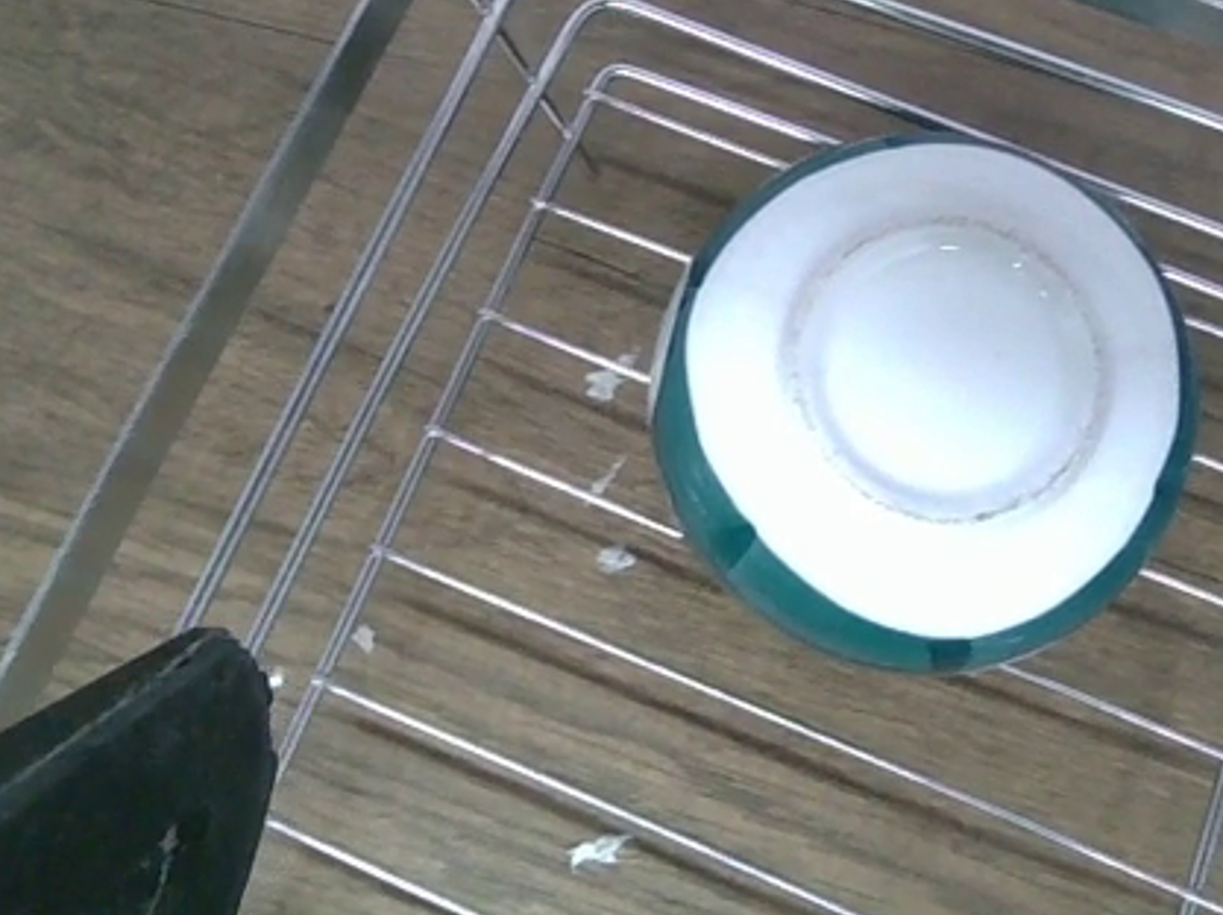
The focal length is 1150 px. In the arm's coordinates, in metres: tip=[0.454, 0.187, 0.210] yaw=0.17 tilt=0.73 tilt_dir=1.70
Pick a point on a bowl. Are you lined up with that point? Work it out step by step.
Bowl: pixel (928, 385)
Where the gripper would land if it went straight down: (742, 660)
Error right in the picture ≈ 0.031 m
Error up in the picture ≈ 0.049 m
Picture right, in the arm's axes = (cos(yaw), sin(yaw)) = (cos(0.17), sin(0.17)) = (0.986, 0.169)
Picture up, in the arm's axes = (-sin(yaw), cos(yaw)) = (-0.169, 0.986)
Move = error right × picture right + error up × picture up = 0.031 × (0.986, 0.169) + 0.049 × (-0.169, 0.986) = (0.022, 0.054) m
New position = tip + move = (0.454, 0.187) + (0.022, 0.054) = (0.476, 0.241) m
Length of the move = √(0.022² + 0.054²) = 0.058 m
Lined up (within 0.02 m)? 0.058 ≥ 0.02, so no
